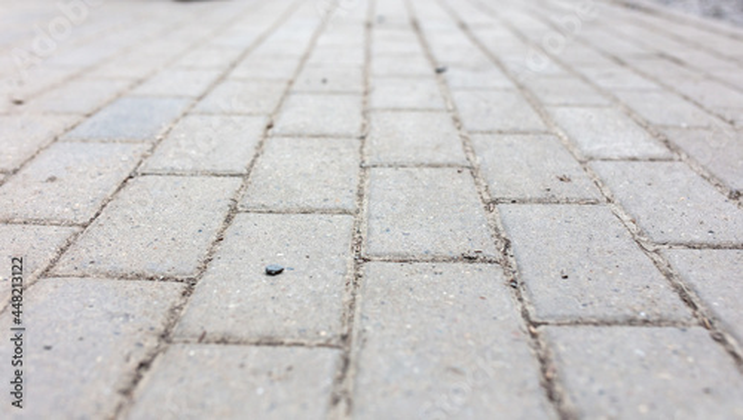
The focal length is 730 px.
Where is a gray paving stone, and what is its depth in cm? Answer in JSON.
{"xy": [586, 266], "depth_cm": 53.2}
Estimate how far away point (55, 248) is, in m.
0.551
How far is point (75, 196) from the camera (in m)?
0.627
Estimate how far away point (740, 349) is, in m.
0.455
